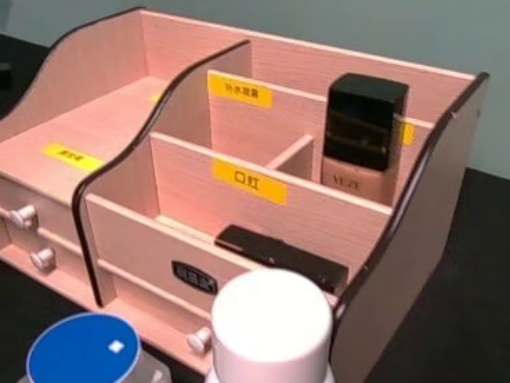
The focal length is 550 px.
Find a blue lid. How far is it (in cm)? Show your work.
Position in the image: (86, 353)
Opposite edges: (28, 371), (138, 337)
Size in the image = √((138 - 28)² + (371 - 337)²) = 115 px
Real size ≈ 5.2 cm
Distance = focal length · real size / size in the image = 550 · 5.2 / 115 = 24.9 cm
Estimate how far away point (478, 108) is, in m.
0.318
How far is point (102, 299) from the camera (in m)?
0.348
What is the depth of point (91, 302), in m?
0.357
